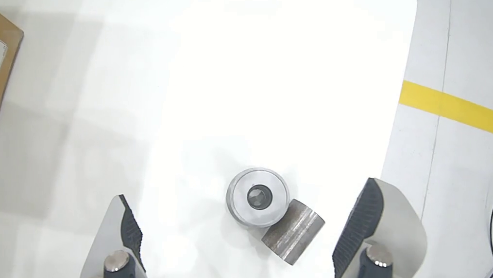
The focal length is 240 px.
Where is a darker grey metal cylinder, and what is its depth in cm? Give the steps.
Position in the image: (293, 231)
Edge pixels: (275, 254), (311, 209)
Size in the image = √((311 - 275)² + (254 - 209)²) = 58 px
Real size ≈ 5.0 cm
Distance from the camera = focal length · real size / size in the image = 240 · 5.0 / 58 = 20.7 cm
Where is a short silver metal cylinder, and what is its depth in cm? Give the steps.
Position in the image: (256, 203)
Edge pixels: (226, 197), (289, 197)
Size in the image = 289 - 226 = 63 px
Real size ≈ 5.0 cm
Distance from the camera = focal length · real size / size in the image = 240 · 5.0 / 63 = 19.0 cm
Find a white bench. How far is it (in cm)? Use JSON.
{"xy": [242, 35], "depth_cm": 25.3}
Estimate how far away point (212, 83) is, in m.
0.250
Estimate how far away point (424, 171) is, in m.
0.794
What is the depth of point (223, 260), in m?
0.239
